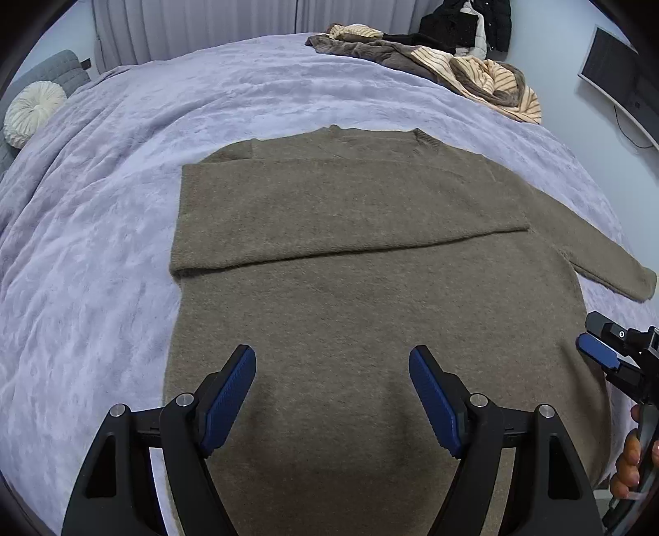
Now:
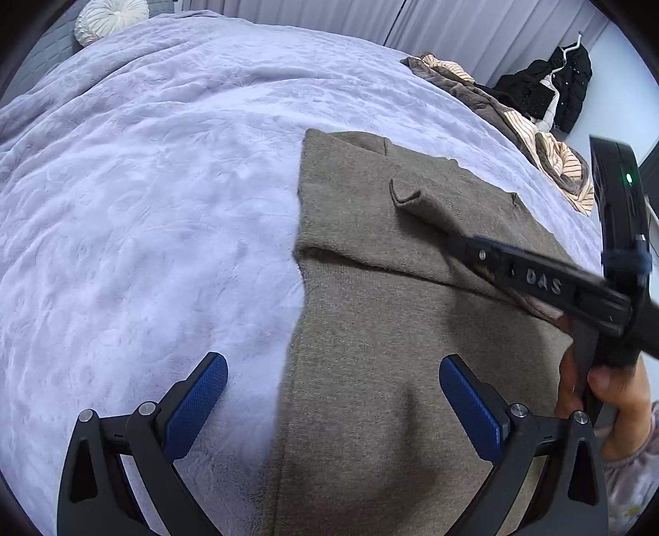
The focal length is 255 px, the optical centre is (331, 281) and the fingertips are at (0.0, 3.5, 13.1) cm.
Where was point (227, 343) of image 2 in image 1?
[139, 354]
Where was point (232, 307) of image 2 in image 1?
[139, 330]
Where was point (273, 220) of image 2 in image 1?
[160, 257]
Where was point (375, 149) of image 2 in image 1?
[241, 155]
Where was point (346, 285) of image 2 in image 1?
[205, 290]
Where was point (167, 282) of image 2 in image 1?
[105, 326]
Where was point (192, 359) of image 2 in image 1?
[122, 370]
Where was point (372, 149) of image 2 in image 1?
[239, 157]
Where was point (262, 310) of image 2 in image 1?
[157, 326]
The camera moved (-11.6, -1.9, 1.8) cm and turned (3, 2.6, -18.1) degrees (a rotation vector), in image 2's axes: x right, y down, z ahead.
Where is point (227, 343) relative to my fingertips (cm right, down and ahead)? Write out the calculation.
Match in image 1: (139, 354)
Lens distortion: too large to triangulate
Depth ≈ 12.7 cm
Right of the camera ≈ -5.6 cm
Down from the camera ≈ 3.3 cm
Offset = (right, down, depth) - fingertips = (-5.6, 3.3, 12.7) - (0.0, 3.5, 13.1) = (-5.6, -0.2, -0.4) cm
If I closed now, would that point be between the fingertips? no
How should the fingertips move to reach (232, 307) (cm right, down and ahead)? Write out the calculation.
Match in image 1: (139, 330)
Lens distortion: too large to triangulate
Depth ≈ 13.9 cm
Right of the camera ≈ -5.8 cm
Down from the camera ≈ 1.5 cm
Offset = (right, down, depth) - fingertips = (-5.8, 1.5, 13.9) - (0.0, 3.5, 13.1) = (-5.8, -2.0, 0.8) cm
If I closed now, would that point be between the fingertips? no
